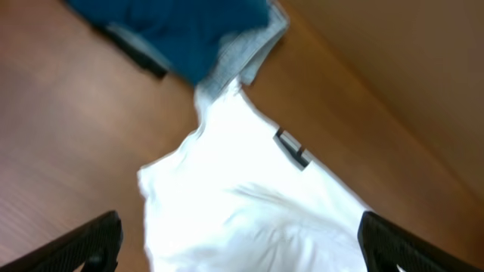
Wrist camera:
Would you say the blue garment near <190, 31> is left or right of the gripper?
left
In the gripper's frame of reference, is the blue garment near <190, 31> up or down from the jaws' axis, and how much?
5.4 cm up
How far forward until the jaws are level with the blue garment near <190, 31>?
29.9 cm
